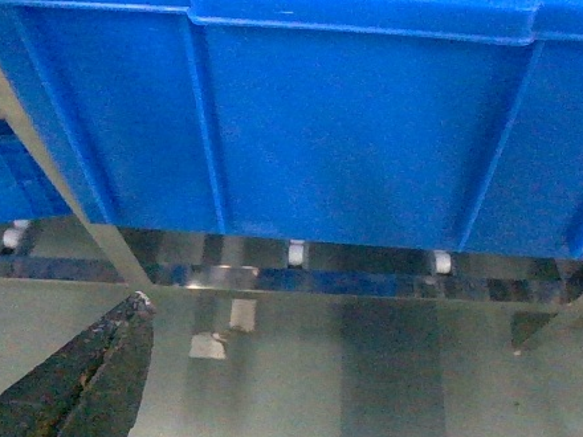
I'm trying to figure out how much farther back the spot at pixel <581, 111> is than the spot at pixel <66, 424>. Any idea?
=> 14.2 centimetres
Along the viewing direction, how far away is the spot at pixel <66, 375>?
=> 7.9 centimetres
From the camera, how far is the spot at pixel <427, 99>?
=> 21.9 centimetres
How far does the camera sit from the spot at pixel <72, 368>?
=> 8.0 centimetres
